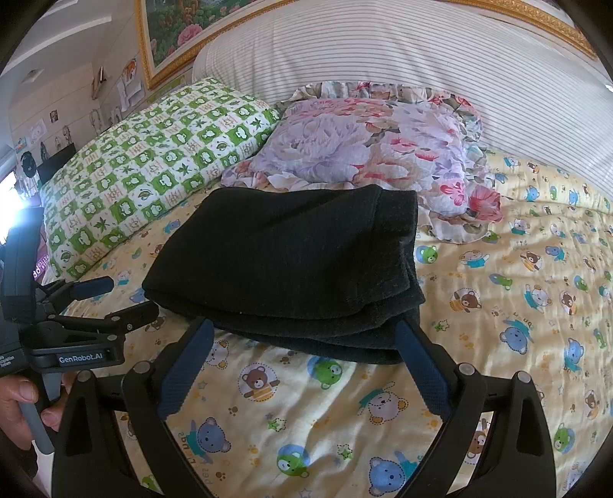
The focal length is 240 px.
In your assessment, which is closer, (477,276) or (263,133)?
(477,276)

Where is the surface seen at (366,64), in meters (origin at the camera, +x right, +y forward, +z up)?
(0.123, 0.343, 0.372)

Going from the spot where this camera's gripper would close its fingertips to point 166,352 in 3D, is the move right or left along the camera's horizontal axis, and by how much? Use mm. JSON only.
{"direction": "left", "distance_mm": 55}

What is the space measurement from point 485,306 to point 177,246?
28.7 centimetres

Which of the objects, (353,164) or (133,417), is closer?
(133,417)

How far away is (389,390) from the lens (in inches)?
5.36

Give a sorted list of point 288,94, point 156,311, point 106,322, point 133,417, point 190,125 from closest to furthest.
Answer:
point 133,417 → point 106,322 → point 156,311 → point 190,125 → point 288,94

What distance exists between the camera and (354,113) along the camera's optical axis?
333 mm

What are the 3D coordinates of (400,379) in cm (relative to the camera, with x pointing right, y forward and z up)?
(6.8, 14.1, -9.0)

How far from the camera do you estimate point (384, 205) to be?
16.2 cm

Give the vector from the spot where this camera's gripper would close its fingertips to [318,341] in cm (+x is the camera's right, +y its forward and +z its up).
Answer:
(0.9, 3.3, -2.7)

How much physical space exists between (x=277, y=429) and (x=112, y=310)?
0.789ft

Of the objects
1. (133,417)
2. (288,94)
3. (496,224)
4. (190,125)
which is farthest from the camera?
(288,94)

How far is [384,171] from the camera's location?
0.292 metres

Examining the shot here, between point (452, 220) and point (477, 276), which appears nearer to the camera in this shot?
point (477, 276)

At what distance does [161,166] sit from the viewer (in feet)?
1.201

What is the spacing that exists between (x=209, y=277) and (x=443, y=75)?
0.498 metres

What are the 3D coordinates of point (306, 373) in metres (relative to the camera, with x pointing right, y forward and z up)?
(0.002, 0.158, -0.089)

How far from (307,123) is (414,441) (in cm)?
44.1

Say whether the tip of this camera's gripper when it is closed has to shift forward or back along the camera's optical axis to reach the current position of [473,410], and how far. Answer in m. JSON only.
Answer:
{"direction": "back", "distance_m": 0.085}

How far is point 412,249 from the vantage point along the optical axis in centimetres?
14.3

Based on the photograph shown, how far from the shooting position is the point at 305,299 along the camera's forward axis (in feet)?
0.473

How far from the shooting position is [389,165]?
11.28 inches

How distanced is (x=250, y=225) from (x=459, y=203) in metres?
0.261

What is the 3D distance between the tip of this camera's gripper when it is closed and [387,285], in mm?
48

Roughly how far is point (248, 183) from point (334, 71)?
307mm

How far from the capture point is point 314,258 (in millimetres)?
158
